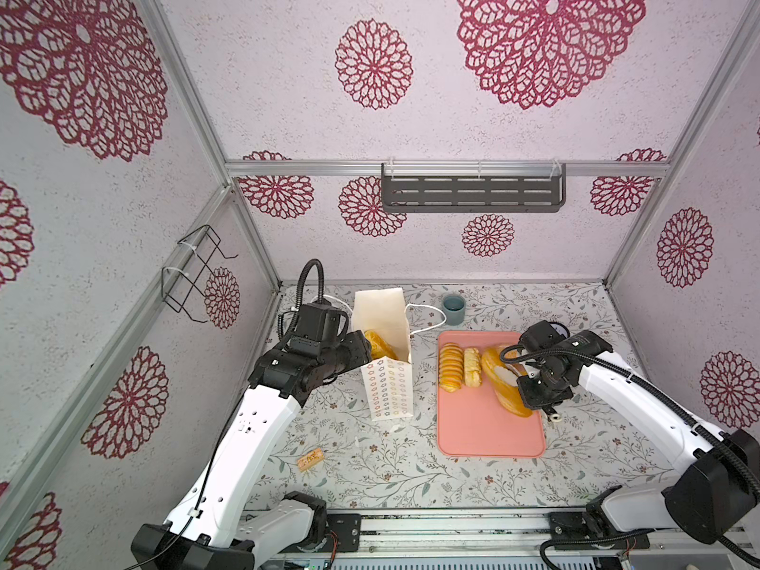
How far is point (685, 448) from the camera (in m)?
0.432
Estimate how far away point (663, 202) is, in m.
1.008
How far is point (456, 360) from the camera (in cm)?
99.3
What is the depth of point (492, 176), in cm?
95.3
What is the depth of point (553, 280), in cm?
126.2
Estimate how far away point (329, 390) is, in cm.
97.7
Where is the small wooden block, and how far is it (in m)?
(316, 456), 0.846 m
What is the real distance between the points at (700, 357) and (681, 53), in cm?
69.9
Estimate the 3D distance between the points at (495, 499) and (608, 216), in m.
0.880
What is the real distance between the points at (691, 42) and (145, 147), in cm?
115.2
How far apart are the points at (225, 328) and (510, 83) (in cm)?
96.3
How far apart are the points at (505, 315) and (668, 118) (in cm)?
65.6
